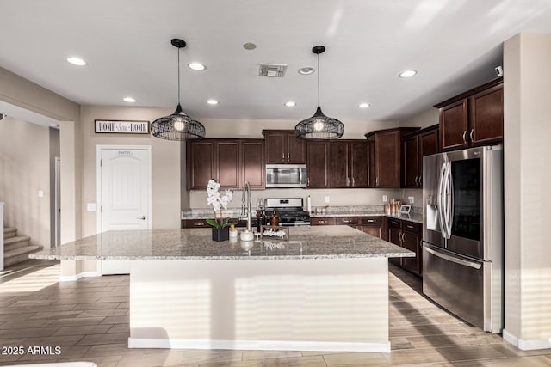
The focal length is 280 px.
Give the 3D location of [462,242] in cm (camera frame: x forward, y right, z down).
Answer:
(278, 188, 60)

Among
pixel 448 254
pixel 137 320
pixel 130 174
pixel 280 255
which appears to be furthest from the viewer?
pixel 130 174

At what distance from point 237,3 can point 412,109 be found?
12.4ft

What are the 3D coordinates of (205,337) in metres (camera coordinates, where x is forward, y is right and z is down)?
(2.35, -0.60, 1.31)

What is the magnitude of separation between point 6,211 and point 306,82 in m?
6.53

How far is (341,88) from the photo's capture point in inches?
143

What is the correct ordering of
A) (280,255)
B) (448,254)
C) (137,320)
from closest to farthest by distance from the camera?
(280,255), (137,320), (448,254)

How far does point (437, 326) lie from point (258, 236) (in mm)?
1973

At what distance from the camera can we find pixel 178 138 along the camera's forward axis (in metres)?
2.86

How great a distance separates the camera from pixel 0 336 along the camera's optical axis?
260 centimetres

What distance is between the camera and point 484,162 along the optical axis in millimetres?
2537

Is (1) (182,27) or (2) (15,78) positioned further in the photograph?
(2) (15,78)

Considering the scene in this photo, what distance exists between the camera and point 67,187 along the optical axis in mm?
4160

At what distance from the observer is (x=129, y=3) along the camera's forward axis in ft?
6.34

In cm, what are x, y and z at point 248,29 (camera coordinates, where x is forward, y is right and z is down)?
(225, -22, -125)

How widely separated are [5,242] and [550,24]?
8007 millimetres

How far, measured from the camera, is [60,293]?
11.9ft

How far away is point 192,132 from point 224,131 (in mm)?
2720

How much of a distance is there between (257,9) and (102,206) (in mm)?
3877

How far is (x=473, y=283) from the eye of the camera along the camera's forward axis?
2.66m

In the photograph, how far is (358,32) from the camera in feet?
7.54

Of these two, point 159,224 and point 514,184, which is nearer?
point 514,184
